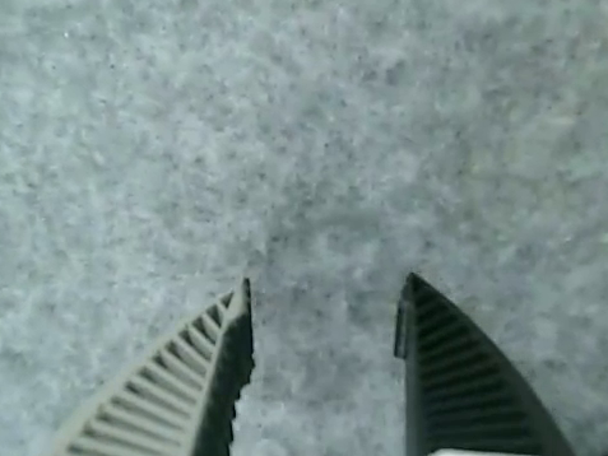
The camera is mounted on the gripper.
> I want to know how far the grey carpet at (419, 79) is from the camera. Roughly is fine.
About 15 centimeters.
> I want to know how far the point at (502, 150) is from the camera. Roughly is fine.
About 15 centimeters.
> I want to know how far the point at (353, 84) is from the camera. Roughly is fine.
About 15 centimeters.
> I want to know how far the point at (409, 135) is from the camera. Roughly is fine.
About 15 centimeters.
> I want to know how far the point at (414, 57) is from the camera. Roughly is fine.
About 15 centimeters.
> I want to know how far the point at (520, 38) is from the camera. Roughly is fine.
About 15 centimeters.
